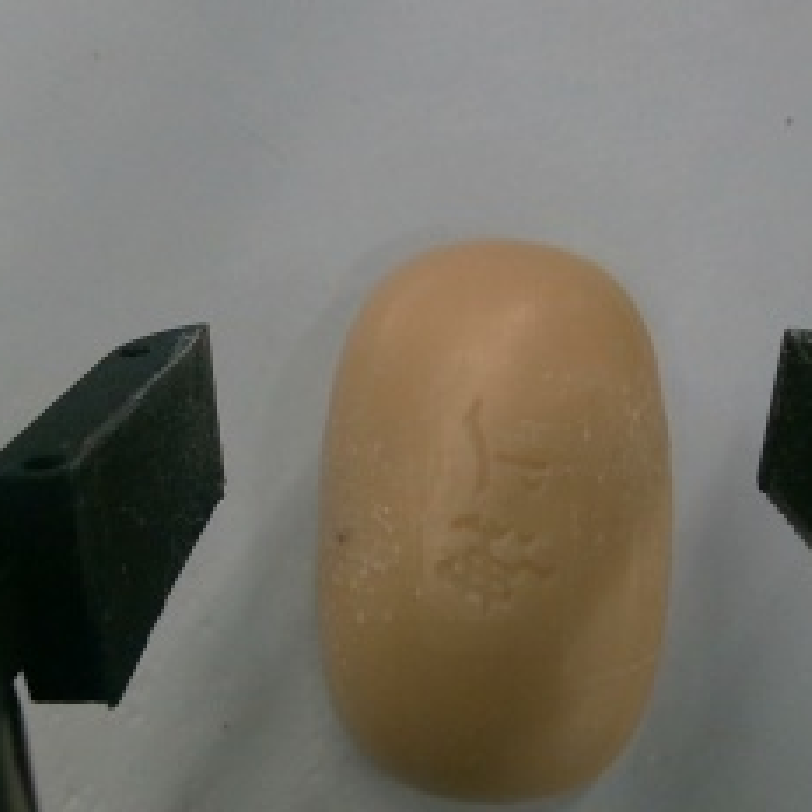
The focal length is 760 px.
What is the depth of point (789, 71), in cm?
16.1
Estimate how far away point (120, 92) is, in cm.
15.9
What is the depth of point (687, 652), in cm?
14.0
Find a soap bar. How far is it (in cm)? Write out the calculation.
Pixel: (498, 449)
Edge pixels: (324, 515), (671, 527)
Size in the image = sqrt((671 - 324)^2 + (527 - 515)^2) = 347 px
True size ≈ 5.6 cm
Distance from the camera = focal length * true size / size in the image = 760 * 5.6 / 347 = 12.3 cm
